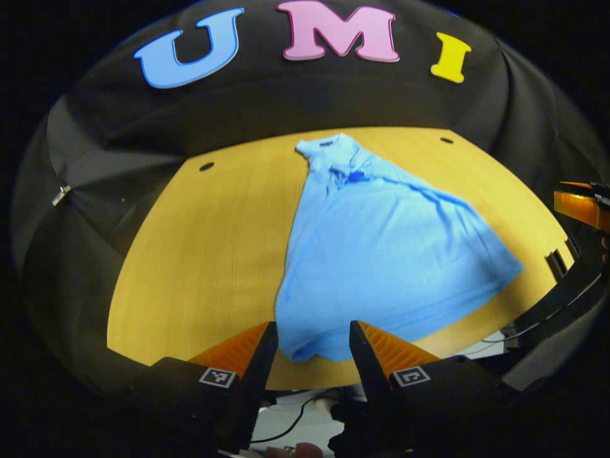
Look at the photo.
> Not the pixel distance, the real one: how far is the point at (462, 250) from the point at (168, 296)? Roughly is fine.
496 millimetres
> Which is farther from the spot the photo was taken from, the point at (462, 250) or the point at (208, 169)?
the point at (208, 169)
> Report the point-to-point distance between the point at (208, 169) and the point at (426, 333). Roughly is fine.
689 millimetres
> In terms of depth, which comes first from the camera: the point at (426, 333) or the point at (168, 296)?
the point at (426, 333)
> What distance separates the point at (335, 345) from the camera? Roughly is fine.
200 millimetres
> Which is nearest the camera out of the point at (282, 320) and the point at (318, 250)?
the point at (282, 320)
